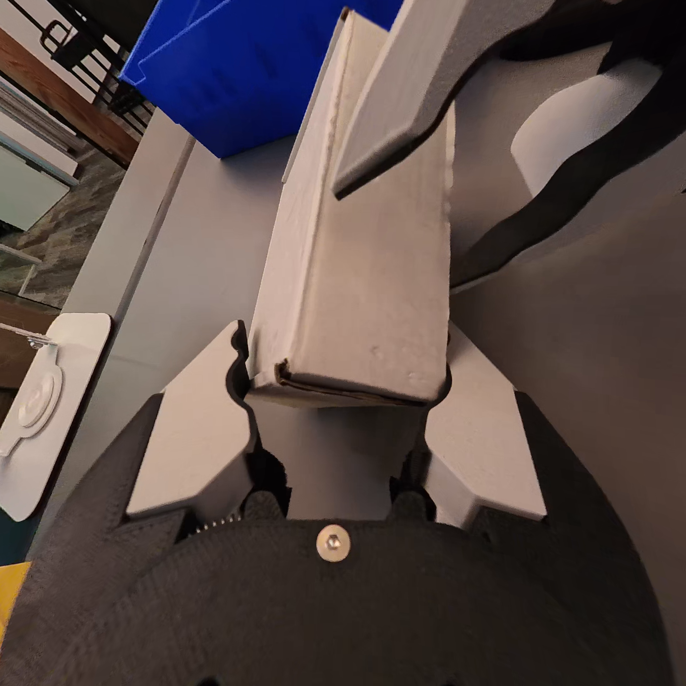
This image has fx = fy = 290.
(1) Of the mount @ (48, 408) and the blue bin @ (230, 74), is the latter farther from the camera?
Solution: No.
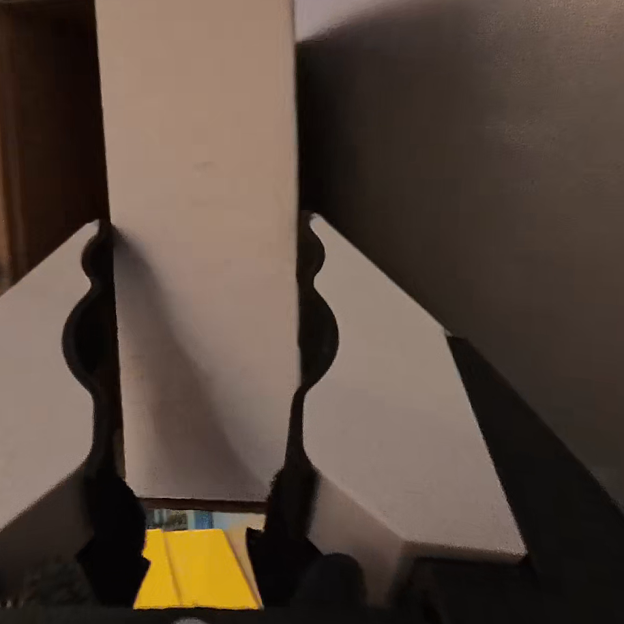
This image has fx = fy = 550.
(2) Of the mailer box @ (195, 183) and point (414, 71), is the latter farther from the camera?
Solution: Yes.
